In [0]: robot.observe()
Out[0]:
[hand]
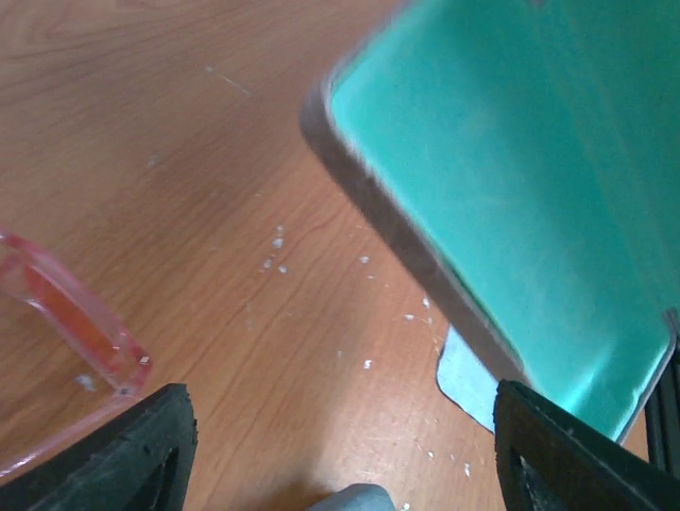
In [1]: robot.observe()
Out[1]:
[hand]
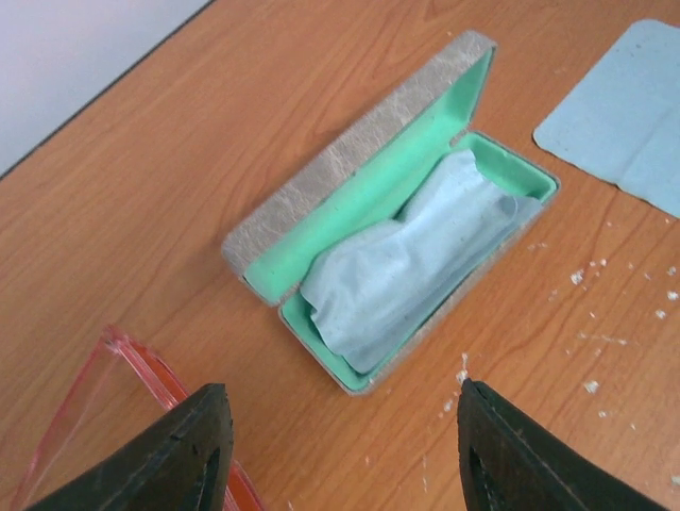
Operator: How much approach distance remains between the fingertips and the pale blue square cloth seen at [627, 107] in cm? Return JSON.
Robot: {"estimate_cm": 20.5}
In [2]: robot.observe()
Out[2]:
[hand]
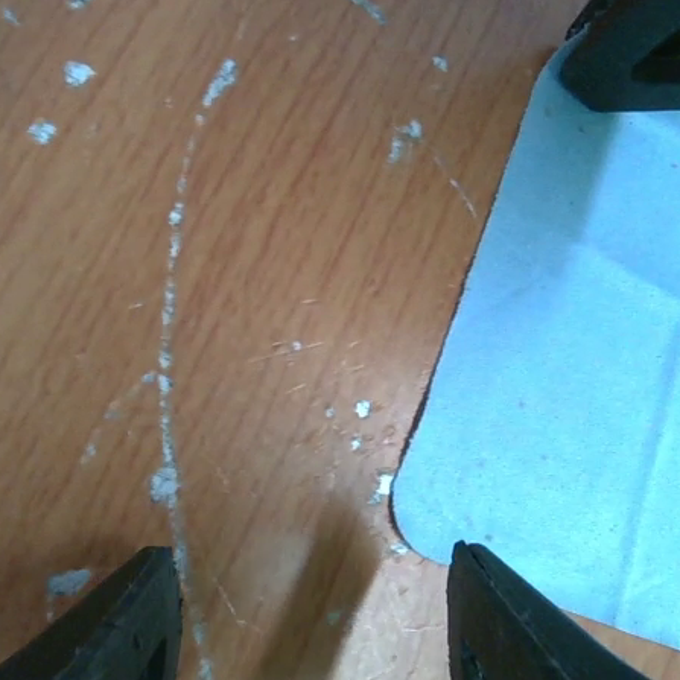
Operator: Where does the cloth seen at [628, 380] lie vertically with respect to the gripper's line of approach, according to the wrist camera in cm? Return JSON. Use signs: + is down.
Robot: {"down_cm": -1.4}
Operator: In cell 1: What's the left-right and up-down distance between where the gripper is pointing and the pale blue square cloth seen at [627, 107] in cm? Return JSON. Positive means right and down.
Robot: {"right_cm": 18.0, "down_cm": -4.9}
